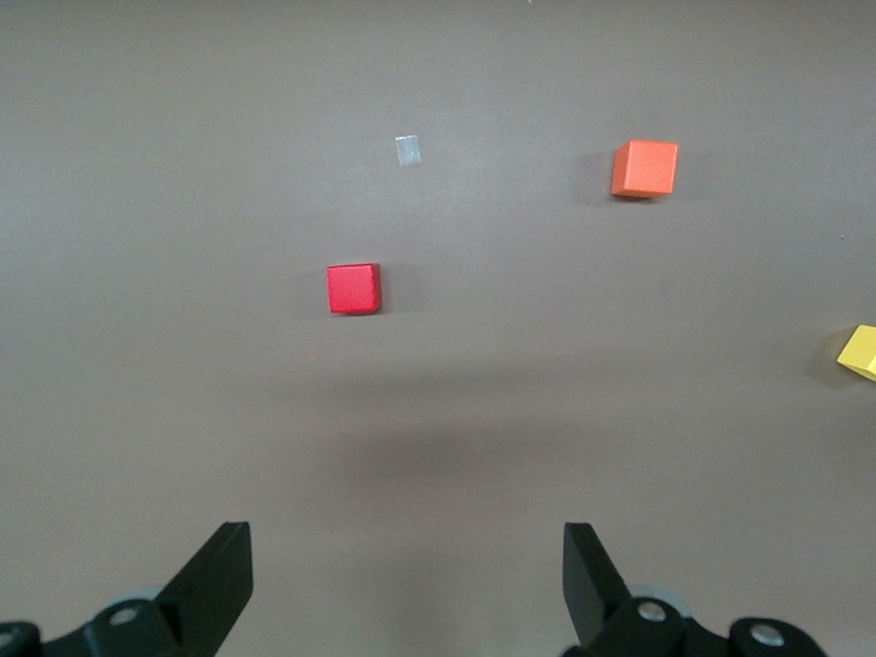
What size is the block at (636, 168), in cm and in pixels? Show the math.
Physical size ≈ 5.7 cm
Opposite edges: (615, 166), (673, 172)
Apparent size = sqrt((673 - 615)^2 + (172 - 166)^2) = 58 px
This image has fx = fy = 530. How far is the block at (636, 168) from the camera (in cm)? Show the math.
Depth = focal length * physical size / apparent size = 530 * 5.7 / 58 = 52.1 cm
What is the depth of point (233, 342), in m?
0.612
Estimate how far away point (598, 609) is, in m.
0.117
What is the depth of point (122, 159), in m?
0.580
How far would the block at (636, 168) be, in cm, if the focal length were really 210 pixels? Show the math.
Depth = focal length * physical size / apparent size = 210 * 5.7 / 58 = 20.6 cm
